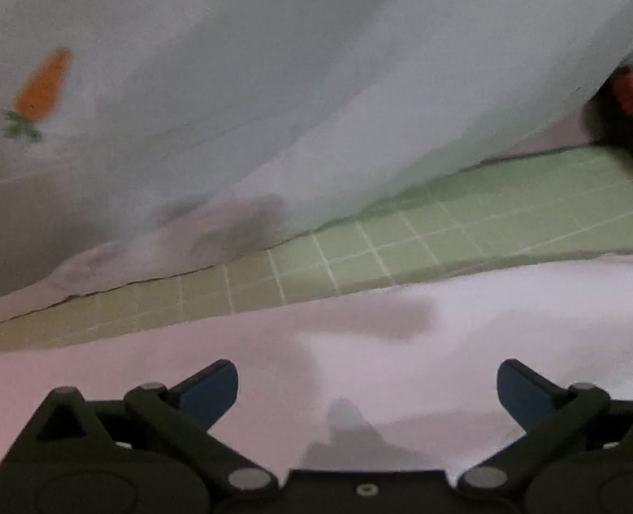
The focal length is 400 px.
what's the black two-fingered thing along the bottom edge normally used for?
It's a gripper, used for grasping and picking up objects.
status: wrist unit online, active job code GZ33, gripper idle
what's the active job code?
The active job code is GZ33.
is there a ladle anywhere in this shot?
No, no ladle in view.
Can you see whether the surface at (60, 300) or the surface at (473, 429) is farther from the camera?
the surface at (60, 300)
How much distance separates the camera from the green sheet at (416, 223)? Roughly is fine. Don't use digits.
thirty-four centimetres
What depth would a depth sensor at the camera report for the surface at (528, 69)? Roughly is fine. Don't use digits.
twenty-nine centimetres
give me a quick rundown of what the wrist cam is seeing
The gripper is open over pale pinkish fabric, with nothing between its fingers. Behind that is a strip of green material with a light grid pattern, then a pale sheet with a carrot motif at the upper left. Something dark and red is partly visible at the right edge.
